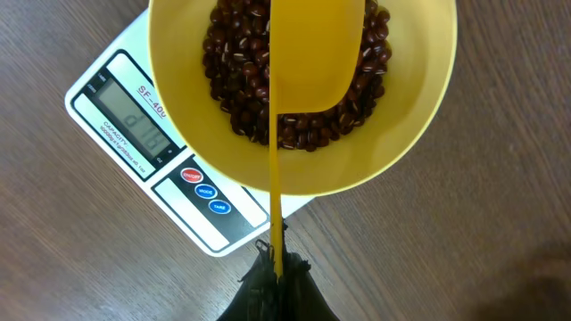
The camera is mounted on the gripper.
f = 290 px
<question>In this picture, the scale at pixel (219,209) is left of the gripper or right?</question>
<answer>Left</answer>
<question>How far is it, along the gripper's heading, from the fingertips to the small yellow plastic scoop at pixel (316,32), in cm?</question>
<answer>7.6 cm</answer>
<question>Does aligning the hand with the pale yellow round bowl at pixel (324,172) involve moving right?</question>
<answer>Yes</answer>
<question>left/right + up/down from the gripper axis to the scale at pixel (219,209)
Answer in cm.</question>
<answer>Left: 4.5 cm and down: 4.5 cm</answer>
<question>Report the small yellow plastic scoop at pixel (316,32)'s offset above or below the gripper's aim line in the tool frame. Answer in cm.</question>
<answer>Up: 6.9 cm</answer>
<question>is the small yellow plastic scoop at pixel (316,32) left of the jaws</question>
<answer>No</answer>
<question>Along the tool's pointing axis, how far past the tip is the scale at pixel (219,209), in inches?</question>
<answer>3.8 in</answer>
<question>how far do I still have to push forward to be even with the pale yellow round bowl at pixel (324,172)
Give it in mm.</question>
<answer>56 mm</answer>
